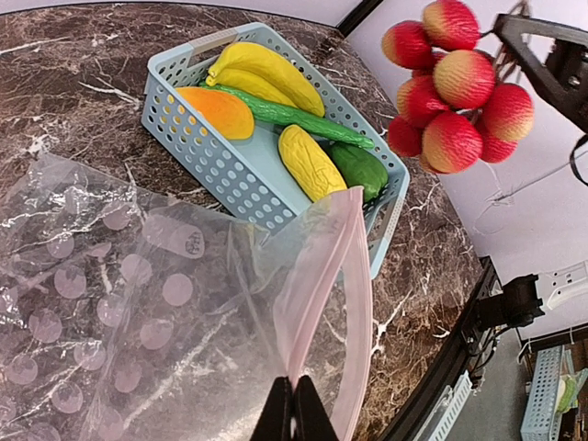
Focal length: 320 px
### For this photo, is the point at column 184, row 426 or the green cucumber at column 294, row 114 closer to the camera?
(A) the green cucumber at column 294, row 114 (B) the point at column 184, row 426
B

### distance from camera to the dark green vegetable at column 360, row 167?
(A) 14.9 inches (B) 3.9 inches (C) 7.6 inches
A

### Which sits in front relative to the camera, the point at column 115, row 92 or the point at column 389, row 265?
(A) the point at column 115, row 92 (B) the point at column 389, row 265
A

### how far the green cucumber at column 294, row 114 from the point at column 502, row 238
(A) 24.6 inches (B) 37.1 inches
A

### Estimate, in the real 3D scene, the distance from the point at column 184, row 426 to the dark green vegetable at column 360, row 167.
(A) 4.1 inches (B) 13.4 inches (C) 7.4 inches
B

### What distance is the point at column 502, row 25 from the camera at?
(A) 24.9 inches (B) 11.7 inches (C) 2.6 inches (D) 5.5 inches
D

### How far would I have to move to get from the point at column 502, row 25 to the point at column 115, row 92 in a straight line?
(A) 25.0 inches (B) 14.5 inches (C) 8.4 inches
B

